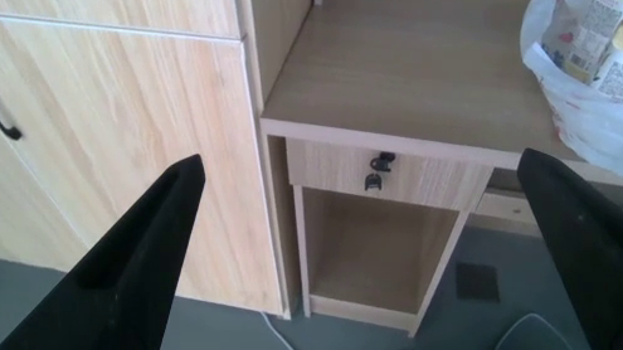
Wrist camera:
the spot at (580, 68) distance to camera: 47.0 centimetres
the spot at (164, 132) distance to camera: 56.3 centimetres
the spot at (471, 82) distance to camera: 56.5 centimetres
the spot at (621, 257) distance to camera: 8.4 centimetres
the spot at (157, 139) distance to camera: 57.3 centimetres
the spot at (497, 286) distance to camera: 101.8 centimetres
